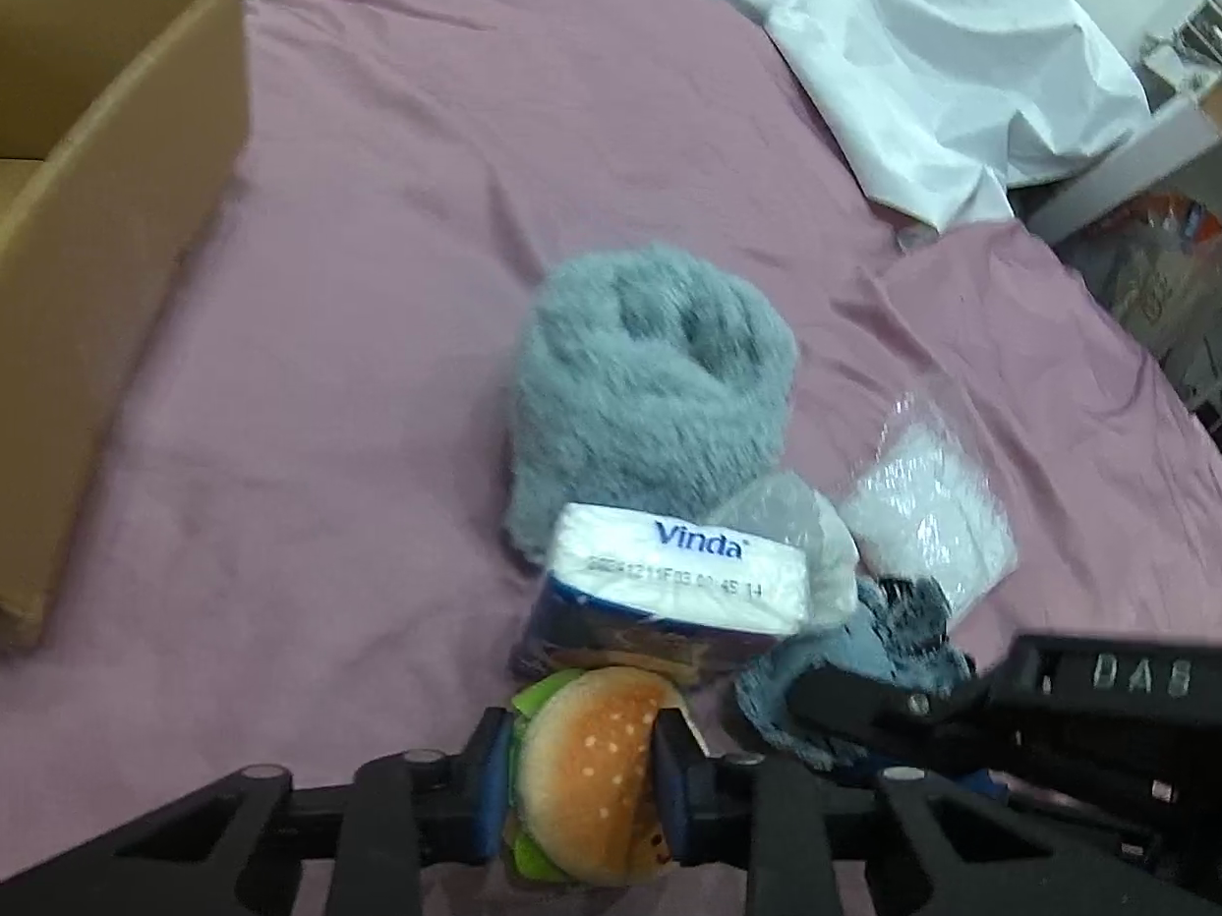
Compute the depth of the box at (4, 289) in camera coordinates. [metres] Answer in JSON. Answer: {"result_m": 0.104}
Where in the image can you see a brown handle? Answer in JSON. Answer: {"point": null}
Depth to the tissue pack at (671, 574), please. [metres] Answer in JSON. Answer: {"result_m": 0.135}
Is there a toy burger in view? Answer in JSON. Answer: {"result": true}
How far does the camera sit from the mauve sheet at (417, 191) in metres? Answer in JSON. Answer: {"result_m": 0.251}
